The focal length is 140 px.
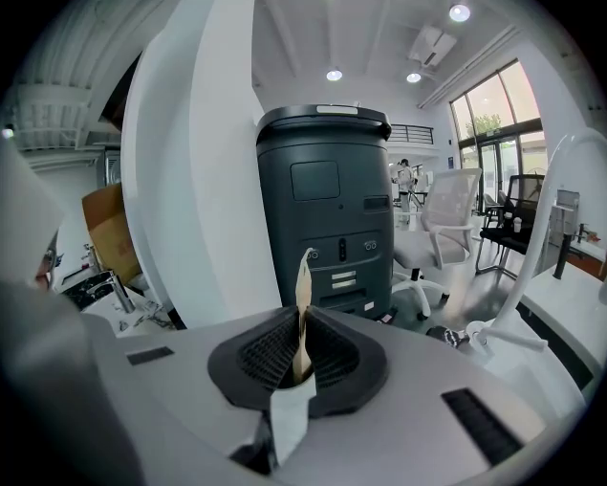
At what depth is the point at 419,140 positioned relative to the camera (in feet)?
12.101

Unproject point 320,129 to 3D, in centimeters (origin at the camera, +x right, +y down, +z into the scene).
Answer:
(5.3, -35.0, 37.5)

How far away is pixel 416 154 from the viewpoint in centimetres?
382.3

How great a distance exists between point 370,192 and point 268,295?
472 millimetres

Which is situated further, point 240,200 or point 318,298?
point 318,298

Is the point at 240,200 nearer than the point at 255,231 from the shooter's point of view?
Yes

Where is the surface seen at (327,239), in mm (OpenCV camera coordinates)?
(81, -11, 484)

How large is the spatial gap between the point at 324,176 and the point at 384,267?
43.9cm

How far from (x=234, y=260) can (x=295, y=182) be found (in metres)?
0.294

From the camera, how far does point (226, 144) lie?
234 mm

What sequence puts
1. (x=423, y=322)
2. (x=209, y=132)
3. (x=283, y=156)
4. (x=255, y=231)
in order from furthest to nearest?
(x=423, y=322)
(x=283, y=156)
(x=255, y=231)
(x=209, y=132)

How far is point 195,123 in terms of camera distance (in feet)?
0.504

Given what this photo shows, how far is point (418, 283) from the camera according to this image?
2.662 ft

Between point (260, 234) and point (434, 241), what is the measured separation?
0.703 m

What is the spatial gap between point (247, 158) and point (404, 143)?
6014 millimetres

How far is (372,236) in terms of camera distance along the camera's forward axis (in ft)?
1.652

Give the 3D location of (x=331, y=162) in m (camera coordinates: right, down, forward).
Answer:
(0.087, -0.254, 0.413)

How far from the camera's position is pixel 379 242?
51.5 centimetres

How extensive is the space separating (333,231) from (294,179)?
0.211 meters

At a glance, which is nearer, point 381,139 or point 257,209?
point 257,209

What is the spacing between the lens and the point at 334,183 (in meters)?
0.433

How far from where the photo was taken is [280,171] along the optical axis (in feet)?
1.365

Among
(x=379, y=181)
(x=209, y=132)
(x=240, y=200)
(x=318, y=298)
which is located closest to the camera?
(x=209, y=132)
